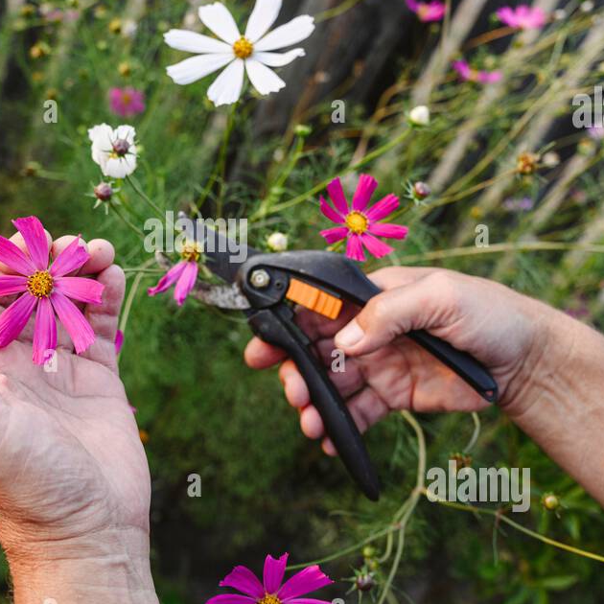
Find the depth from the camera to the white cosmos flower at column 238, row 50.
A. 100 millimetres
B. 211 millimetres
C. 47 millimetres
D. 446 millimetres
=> D
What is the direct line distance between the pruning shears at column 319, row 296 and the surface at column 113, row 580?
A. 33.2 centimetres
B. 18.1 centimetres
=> B
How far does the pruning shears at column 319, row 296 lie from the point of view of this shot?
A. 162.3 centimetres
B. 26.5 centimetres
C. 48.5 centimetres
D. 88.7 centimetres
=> C
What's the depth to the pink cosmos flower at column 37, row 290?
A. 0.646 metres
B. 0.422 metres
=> B
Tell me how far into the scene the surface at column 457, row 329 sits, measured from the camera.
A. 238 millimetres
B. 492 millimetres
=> B
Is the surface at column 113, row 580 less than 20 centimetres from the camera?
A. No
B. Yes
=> A
